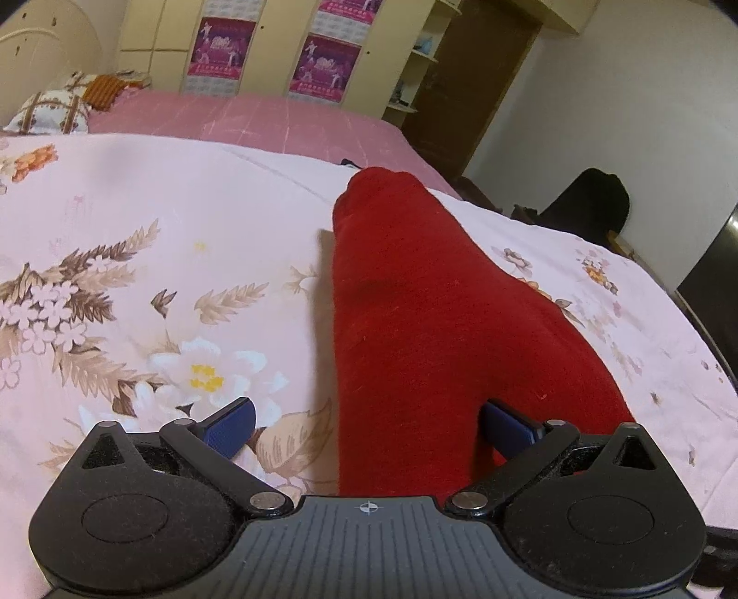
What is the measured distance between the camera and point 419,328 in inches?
5.66

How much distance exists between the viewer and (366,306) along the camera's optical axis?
162 mm

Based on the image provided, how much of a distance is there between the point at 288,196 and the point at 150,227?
0.467 ft

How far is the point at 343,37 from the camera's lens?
5.693 feet

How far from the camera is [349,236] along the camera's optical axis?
204 mm

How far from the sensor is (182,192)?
267 millimetres

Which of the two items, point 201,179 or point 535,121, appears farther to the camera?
point 535,121

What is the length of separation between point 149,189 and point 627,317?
665 mm

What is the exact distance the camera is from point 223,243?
0.243 meters

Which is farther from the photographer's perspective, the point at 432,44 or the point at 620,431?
the point at 432,44

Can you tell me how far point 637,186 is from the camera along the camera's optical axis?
1.626 metres

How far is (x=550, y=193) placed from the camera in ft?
7.755

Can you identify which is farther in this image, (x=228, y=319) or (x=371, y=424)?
(x=228, y=319)

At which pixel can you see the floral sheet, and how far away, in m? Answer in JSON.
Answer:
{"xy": [138, 230], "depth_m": 0.217}

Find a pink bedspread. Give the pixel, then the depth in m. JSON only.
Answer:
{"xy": [258, 120], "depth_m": 1.136}

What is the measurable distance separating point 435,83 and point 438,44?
389 millimetres

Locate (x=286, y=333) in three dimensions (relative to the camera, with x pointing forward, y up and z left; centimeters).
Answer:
(20.9, -0.8, 5.1)

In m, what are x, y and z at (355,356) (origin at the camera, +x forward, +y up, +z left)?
(0.149, -0.016, 0.006)

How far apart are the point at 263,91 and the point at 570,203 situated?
2276 millimetres

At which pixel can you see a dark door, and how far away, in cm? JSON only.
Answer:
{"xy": [475, 78], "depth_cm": 245.6}

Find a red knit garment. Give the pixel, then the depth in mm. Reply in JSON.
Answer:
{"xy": [438, 300], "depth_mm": 151}
